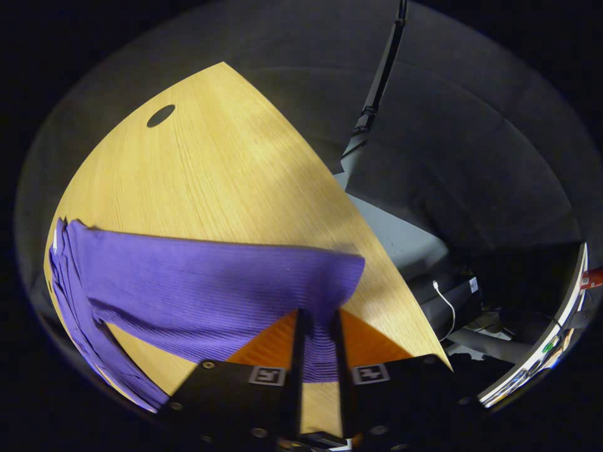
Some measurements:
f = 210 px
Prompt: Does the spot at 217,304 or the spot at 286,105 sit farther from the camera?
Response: The spot at 286,105

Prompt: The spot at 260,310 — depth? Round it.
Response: Around 0.13 m

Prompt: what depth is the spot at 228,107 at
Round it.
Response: Around 0.18 m

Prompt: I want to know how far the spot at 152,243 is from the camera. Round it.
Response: Around 0.15 m

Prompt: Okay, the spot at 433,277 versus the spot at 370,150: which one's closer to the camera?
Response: The spot at 370,150

